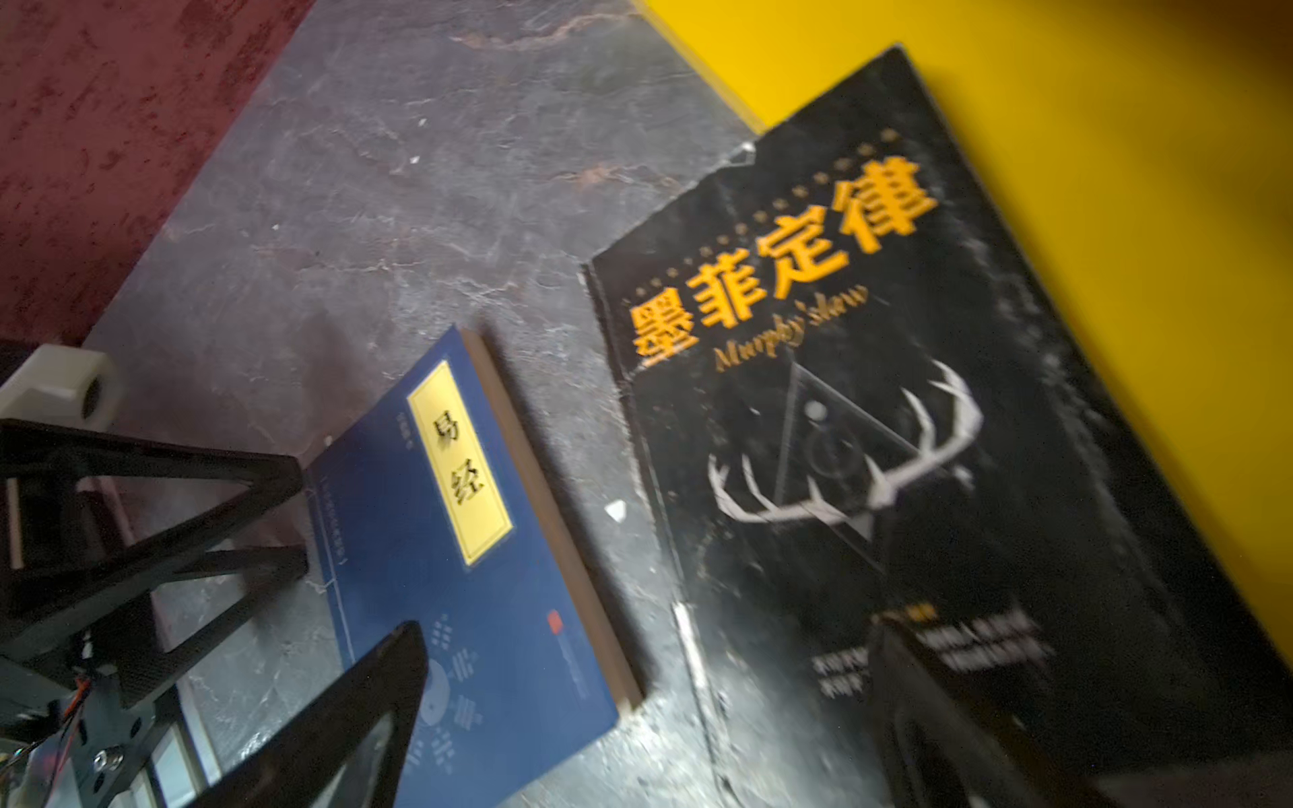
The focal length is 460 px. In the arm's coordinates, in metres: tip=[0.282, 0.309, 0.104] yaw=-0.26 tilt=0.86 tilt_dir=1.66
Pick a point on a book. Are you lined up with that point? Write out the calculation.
Book: pixel (442, 536)
Going straight down, the gripper lands at: (714, 611)
Error right in the image ≈ -0.128 m
Error up in the image ≈ 0.026 m
Image right, in the arm's axes = (cos(yaw), sin(yaw)) = (cos(-0.26), sin(-0.26)) = (0.966, -0.257)
Image up, in the arm's axes = (-sin(yaw), cos(yaw)) = (0.257, 0.966)
Move = error right × image right + error up × image up = -0.128 × (0.966, -0.257) + 0.026 × (0.257, 0.966) = (-0.117, 0.058) m
Target = tip + move = (0.282, 0.309) + (-0.117, 0.058) = (0.165, 0.367) m
Length of the move = √((-0.117)² + 0.058²) = 0.131 m
Lined up (within 0.02 m)? 0.131 ≥ 0.02, so no
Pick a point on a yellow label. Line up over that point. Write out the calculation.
Yellow label: pixel (473, 500)
Going straight down, the gripper lands at: (714, 611)
Error right in the image ≈ -0.109 m
Error up in the image ≈ 0.041 m
Image right, in the arm's axes = (cos(yaw), sin(yaw)) = (cos(-0.26), sin(-0.26)) = (0.966, -0.257)
Image up, in the arm's axes = (-sin(yaw), cos(yaw)) = (0.257, 0.966)
Move = error right × image right + error up × image up = -0.109 × (0.966, -0.257) + 0.041 × (0.257, 0.966) = (-0.095, 0.068) m
Target = tip + move = (0.282, 0.309) + (-0.095, 0.068) = (0.187, 0.377) m
Length of the move = √((-0.095)² + 0.068²) = 0.117 m
Lined up before the move (within 0.02 m)? 0.117 ≥ 0.02, so no
